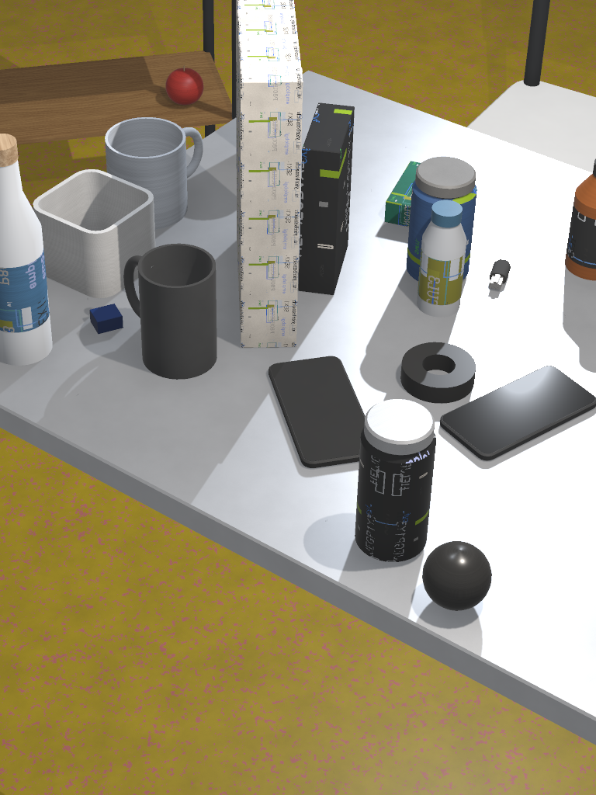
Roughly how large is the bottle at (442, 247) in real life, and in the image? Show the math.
Real span ~ 12.1 cm
Edge pixels: (437, 316), (447, 200)
Span in the image = sqrt((447 - 437)**2 + (316 - 200)**2) = 116 px
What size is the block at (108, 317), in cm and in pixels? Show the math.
Real span ~ 3.2 cm
Edge pixels: (90, 322), (121, 314)
Span in the image = sqrt((121 - 90)**2 + (322 - 314)**2) = 32 px
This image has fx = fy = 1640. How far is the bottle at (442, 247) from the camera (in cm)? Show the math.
Distance = focal length * real span / span in the image = 1640 * 12.1 / 116 = 171.1 cm
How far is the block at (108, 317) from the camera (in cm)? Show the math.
Distance = focal length * real span / span in the image = 1640 * 3.2 / 32 = 164.0 cm
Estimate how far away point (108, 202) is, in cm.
173.5
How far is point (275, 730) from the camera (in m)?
2.325
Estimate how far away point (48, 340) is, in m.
1.599
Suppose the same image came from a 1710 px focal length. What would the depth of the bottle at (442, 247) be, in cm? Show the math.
Distance = focal length * real span / span in the image = 1710 * 12.1 / 116 = 178.4 cm
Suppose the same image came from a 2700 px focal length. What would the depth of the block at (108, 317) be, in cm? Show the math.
Distance = focal length * real span / span in the image = 2700 * 3.2 / 32 = 270.0 cm
